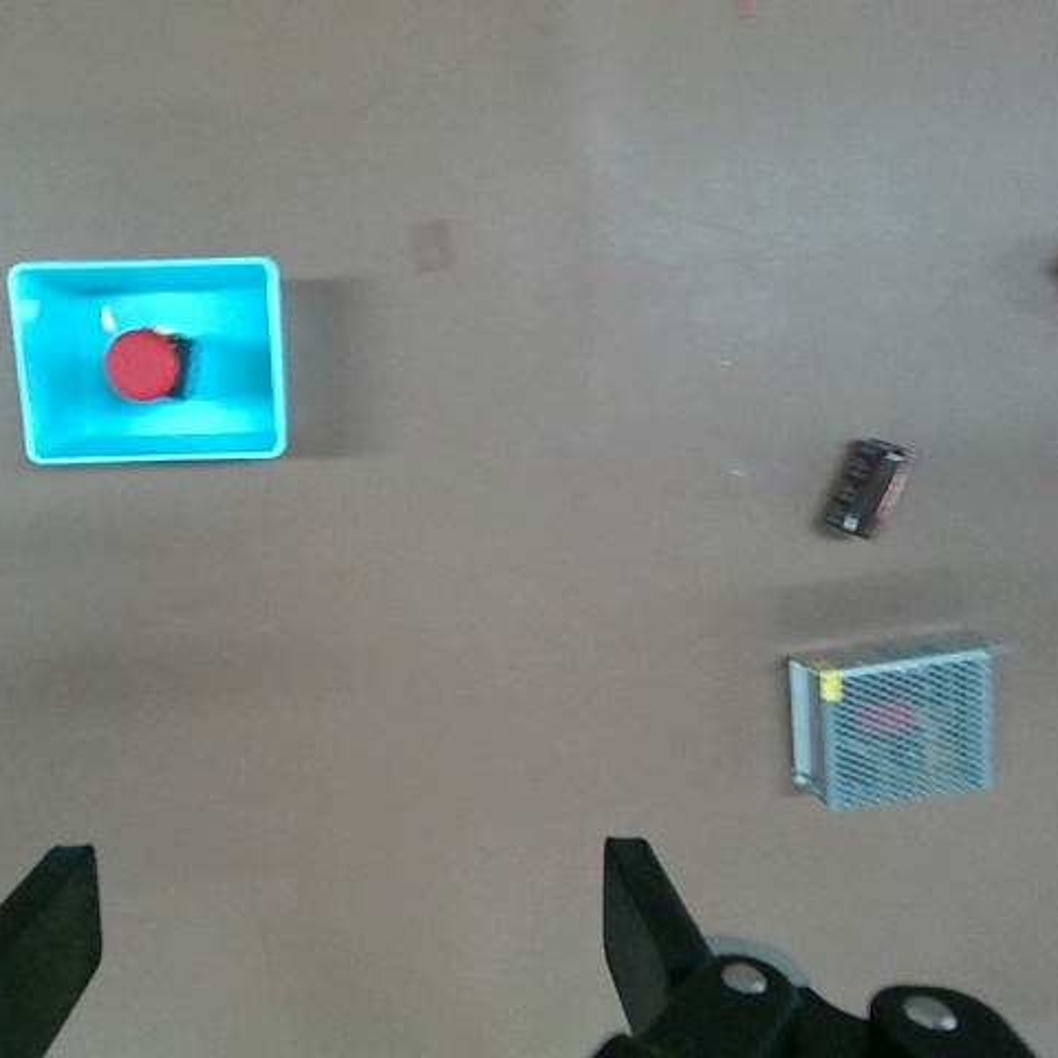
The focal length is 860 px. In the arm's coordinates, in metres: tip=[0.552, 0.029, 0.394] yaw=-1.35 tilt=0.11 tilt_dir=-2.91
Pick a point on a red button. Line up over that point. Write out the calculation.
Red button: at (142, 362)
Where the gripper would land: (392, 509)
Offset right in the image: about -0.132 m
Offset up in the image: about 0.098 m
Image right, in the arm's axes = (cos(yaw), sin(yaw)) = (cos(-1.35), sin(-1.35)) = (0.219, -0.976)
Image up, in the arm's axes = (-sin(yaw), cos(yaw)) = (0.976, 0.219)
Move = offset right * image right + offset up * image up = -0.132 * (0.219, -0.976) + 0.098 * (0.976, 0.219) = (0.067, 0.150) m
Target = tip + move = (0.552, 0.029) + (0.067, 0.150) = (0.619, 0.179) m
Length of the move = sqrt(0.067^2 + 0.150^2) = 0.164 m
Already lined up (within 0.02 m)? 0.164 >= 0.02, so no
